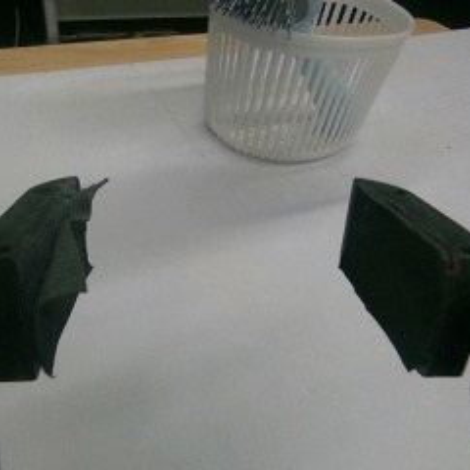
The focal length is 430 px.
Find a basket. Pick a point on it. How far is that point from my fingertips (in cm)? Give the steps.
Where the fingertips would meet: at (213, 216), depth ≈ 10.8 cm
Basket: at (302, 83), depth ≈ 26.3 cm
Forward = object depth - fingertip depth = 26.3 - 10.8 = 15.5 cm
Right of the fingertips ≈ 6.2 cm
Down from the fingertips ≈ -9.0 cm
Distance = √(forward² + right² + down²) = √(15.5² + 6.2² + (-9.0)²) = 19.0 cm
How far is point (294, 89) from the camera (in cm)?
26.6
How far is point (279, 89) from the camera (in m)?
0.268
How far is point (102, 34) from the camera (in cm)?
191.1
